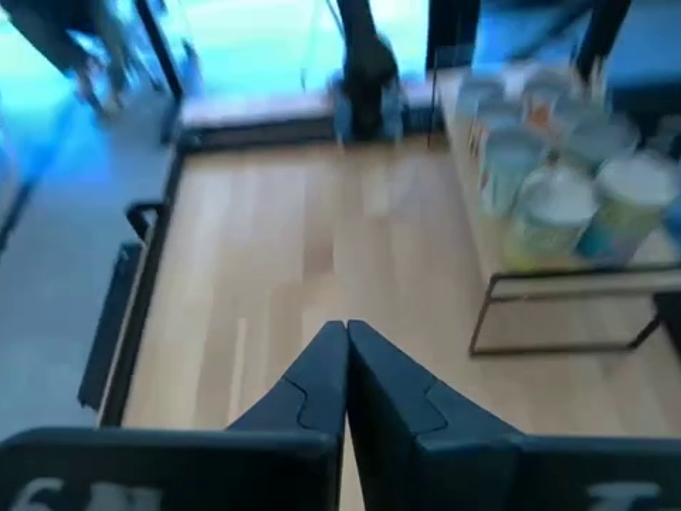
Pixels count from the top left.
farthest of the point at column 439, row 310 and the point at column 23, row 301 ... The point at column 23, row 301.
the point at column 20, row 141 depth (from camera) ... 236.9 centimeters.
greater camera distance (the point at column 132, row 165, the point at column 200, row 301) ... The point at column 132, row 165.
